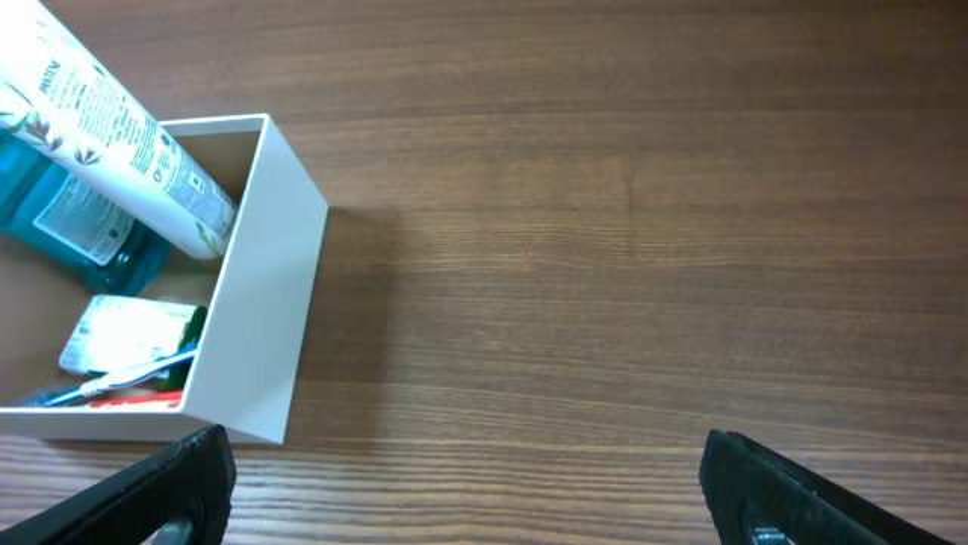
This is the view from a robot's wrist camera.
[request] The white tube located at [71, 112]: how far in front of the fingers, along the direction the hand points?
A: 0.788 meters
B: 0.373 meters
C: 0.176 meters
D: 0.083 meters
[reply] C
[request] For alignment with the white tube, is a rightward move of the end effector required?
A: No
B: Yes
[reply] A
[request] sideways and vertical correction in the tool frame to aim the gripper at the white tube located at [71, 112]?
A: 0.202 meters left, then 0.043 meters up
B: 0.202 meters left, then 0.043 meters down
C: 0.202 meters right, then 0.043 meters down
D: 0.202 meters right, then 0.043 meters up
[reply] A
